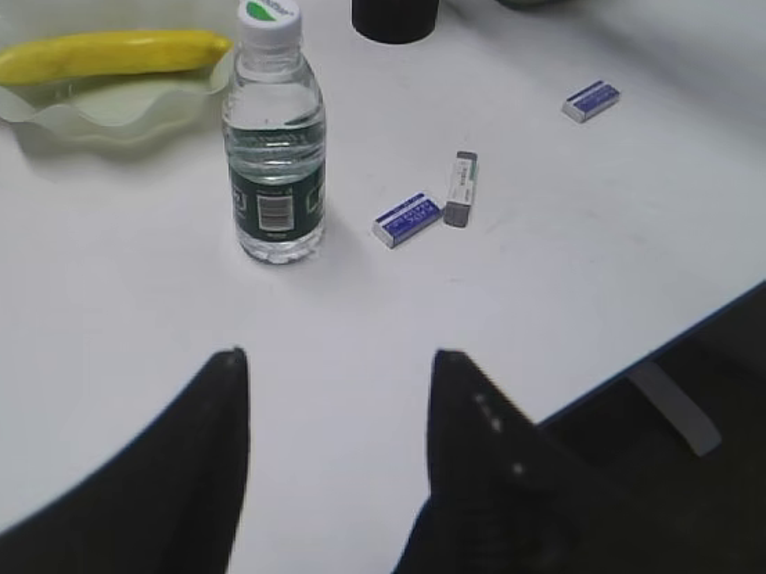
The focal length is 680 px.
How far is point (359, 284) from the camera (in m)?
0.431
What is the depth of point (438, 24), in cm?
62.1
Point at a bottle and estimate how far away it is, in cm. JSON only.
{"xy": [273, 144], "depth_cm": 36.4}
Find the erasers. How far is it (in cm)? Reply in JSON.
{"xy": [409, 219], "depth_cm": 45.4}
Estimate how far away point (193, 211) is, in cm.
46.9
